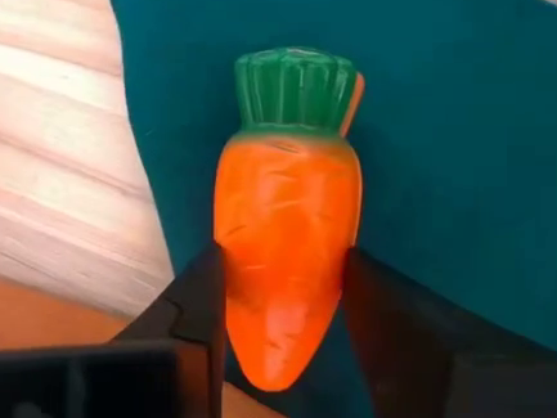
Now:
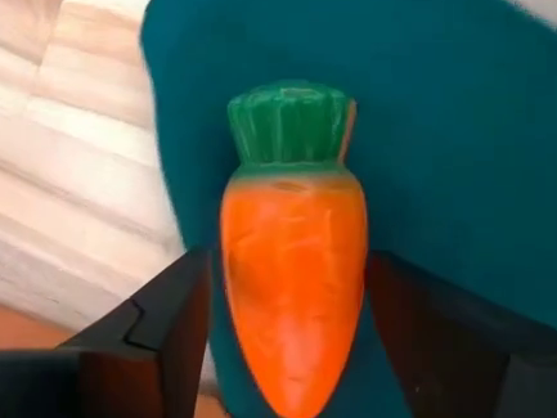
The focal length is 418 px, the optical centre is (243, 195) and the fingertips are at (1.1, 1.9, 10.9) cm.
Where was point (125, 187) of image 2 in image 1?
[87, 135]
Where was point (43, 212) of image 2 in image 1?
out of view
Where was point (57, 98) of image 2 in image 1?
[6, 42]
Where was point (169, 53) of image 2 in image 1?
[138, 0]
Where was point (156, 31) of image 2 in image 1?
out of view
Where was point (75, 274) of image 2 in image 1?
[30, 226]
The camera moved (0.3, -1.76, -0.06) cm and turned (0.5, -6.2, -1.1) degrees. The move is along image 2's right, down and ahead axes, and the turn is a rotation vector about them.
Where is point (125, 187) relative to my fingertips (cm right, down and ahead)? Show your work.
Same point in image 1: (87, 135)
Lens distortion: small
Corrected for the turn = (87, 135) rotated by (-0.5, 6.2, 1.1) degrees = (138, 138)
Shift in y = 138 − 187 = -49 px
Pixels from centre = 138 − 195 = -57 px
Depth = (focal length × move down − pixels from centre × move ahead) ÷ shift = (418 × (-1.76) − (-57) × (-0.06)) ÷ (-49) = (-735.68 − 3.42) ÷ (-49) = -739.1 ÷ (-49) = 15.1 cm
Right of the camera = (x − centre x) × depth ÷ focal length = (125 − 243) × 15.1 ÷ 418 = -4.3 cm
Down from the camera = (y − centre y) × depth ÷ focal length = (187 − 195) × 15.1 ÷ 418 = -0.3 cm
Offset = (right, down, depth) − fingertips = (-4.3, -0.3, 15.1) − (1.1, 1.9, 10.9) = (-5.4, -2.2, 4.2) cm
Between the fingers? no
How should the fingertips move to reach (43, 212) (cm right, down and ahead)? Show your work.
Same point in image 1: out of view, so can't triangulate
Estimated depth ≈ 15.1 cm
Right of the camera = (x − centre x) × depth ÷ focal length = (43 − 243) × 15.1 ÷ 418 = -7.2 cm
Down from the camera = (y − centre y) × depth ÷ focal length = (212 − 195) × 15.1 ÷ 418 = 0.6 cm
Offset = (right, down, depth) − fingertips = (-7.2, 0.6, 15.1) − (1.1, 1.9, 10.9) = (-8.3, -1.3, 4.2) cm
Between the fingers? no
